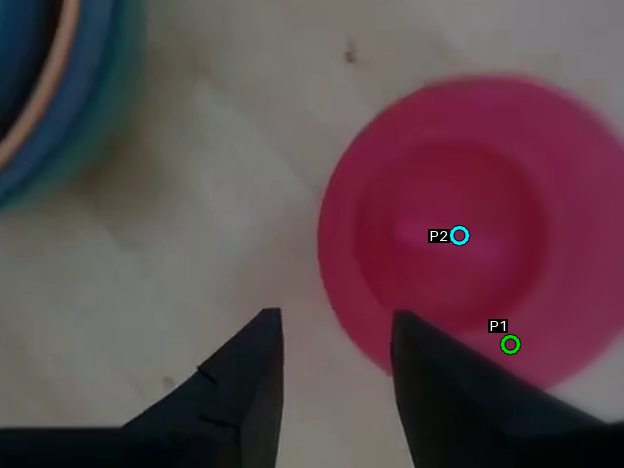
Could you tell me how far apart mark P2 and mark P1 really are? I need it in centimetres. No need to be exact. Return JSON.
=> {"estimate_cm": 5}
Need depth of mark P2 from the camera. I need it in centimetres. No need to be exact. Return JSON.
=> {"estimate_cm": 22}
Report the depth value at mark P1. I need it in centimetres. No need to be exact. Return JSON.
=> {"estimate_cm": 20}
